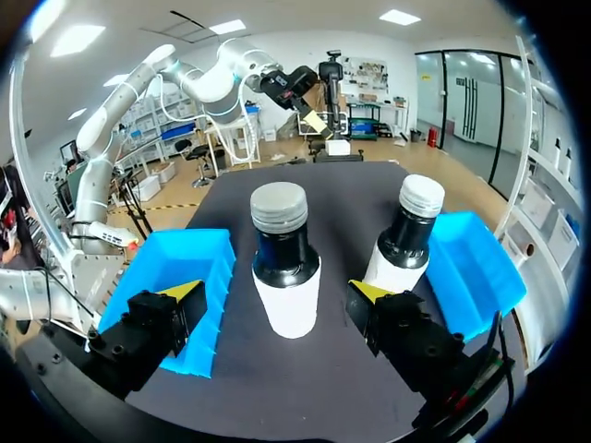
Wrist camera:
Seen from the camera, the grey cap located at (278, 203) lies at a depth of 4.9 inches.
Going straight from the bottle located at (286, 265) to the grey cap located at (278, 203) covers 2.0 inches.
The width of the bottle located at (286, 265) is 2.2 inches.
